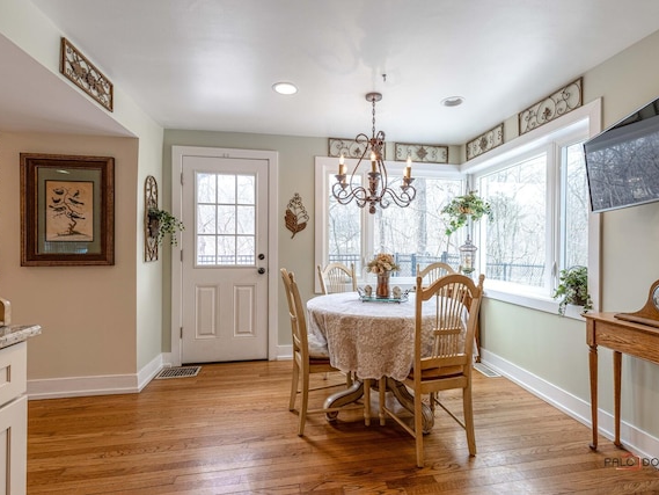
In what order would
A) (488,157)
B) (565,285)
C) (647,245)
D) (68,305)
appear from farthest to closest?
1. (488,157)
2. (68,305)
3. (565,285)
4. (647,245)

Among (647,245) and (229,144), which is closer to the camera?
(647,245)

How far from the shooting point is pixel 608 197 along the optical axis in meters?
1.99

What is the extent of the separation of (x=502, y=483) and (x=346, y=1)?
2497 mm

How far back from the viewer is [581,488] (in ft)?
5.61

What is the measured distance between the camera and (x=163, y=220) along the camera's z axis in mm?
3356

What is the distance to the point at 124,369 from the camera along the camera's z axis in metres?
3.03

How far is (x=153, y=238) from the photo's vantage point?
3.35 meters

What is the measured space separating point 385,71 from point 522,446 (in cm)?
251

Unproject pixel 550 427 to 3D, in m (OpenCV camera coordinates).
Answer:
(1.48, 1.20, 2.32)

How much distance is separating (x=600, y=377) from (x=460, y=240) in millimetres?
2067

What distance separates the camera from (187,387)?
3086mm

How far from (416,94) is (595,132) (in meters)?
1.24

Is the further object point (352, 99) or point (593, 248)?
point (352, 99)

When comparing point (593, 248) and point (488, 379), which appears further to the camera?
point (488, 379)

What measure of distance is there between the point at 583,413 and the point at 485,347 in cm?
128

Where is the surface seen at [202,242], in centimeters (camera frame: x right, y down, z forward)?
(-129, -5, 370)

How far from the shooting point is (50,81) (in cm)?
204

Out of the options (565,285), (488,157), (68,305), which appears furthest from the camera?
(488,157)

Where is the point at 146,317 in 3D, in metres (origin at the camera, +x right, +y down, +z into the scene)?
(-1.63, 0.62, 3.27)

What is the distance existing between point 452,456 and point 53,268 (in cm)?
318

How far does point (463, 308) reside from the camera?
7.03 feet

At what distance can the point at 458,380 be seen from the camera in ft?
6.63
